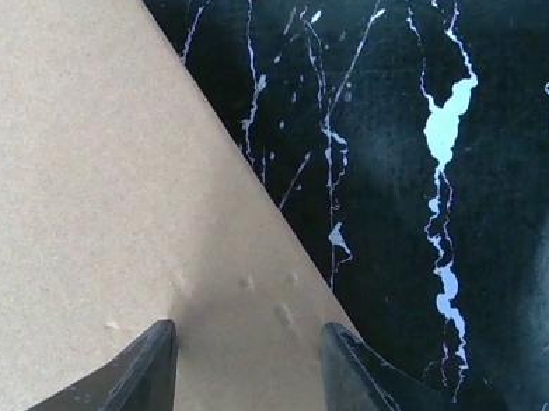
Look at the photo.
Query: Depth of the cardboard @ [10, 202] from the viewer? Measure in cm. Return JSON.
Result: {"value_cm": 15.5}
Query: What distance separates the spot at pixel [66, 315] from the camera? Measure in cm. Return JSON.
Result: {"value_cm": 15.3}
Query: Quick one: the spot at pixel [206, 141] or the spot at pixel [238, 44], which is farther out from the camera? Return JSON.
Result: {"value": "spot at pixel [238, 44]"}
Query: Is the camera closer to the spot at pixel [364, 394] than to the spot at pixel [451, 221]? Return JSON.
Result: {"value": true}
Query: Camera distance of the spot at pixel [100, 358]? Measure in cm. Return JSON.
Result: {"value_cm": 15.3}
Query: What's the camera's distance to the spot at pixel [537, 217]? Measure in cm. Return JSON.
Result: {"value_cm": 17.8}
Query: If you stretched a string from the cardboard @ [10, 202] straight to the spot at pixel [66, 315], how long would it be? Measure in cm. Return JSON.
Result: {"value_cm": 3.6}
